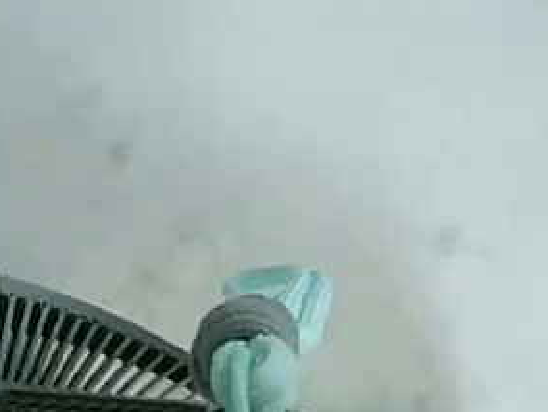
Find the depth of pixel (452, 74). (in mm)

420mm

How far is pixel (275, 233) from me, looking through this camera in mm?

374mm

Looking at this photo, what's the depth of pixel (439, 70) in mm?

420mm

